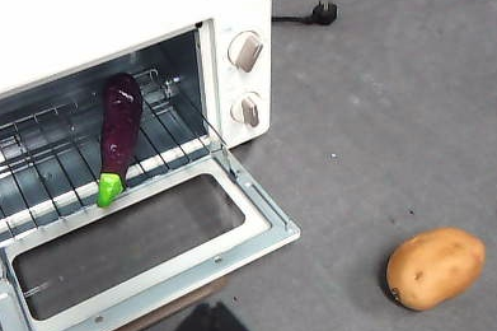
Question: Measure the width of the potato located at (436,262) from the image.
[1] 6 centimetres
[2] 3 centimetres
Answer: 1

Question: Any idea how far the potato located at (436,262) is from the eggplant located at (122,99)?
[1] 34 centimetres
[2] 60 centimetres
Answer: 1

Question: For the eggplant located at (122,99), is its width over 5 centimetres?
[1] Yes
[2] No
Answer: 2

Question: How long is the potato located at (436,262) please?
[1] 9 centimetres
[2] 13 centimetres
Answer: 1

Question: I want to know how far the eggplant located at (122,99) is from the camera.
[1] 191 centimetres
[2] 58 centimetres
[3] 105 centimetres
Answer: 2

